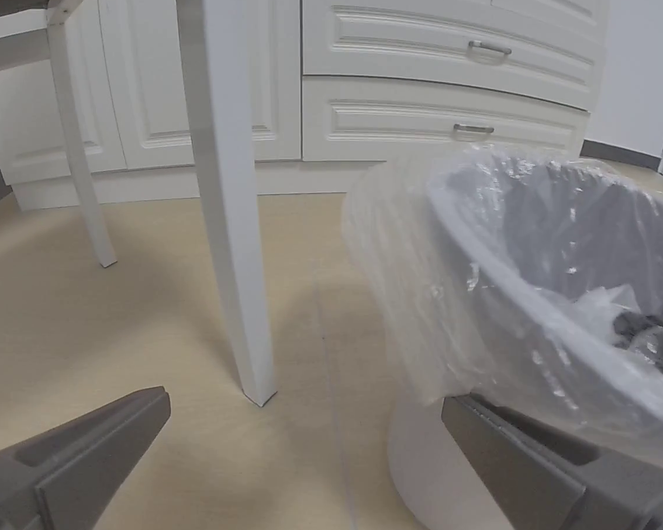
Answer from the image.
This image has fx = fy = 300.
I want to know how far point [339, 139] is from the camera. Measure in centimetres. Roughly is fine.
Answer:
Along the camera's viewing axis, point [339, 139] is 62cm out.
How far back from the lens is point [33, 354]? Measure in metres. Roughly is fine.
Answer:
The distance between the lens and point [33, 354] is 0.28m.
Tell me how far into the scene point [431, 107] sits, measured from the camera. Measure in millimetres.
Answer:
Measured from the camera, point [431, 107] is 600mm away.
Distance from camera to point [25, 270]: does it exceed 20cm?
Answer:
yes
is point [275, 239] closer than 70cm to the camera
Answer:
yes
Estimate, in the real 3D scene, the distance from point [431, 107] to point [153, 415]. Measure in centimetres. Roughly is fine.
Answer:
The distance separating point [431, 107] and point [153, 415] is roughly 71cm.
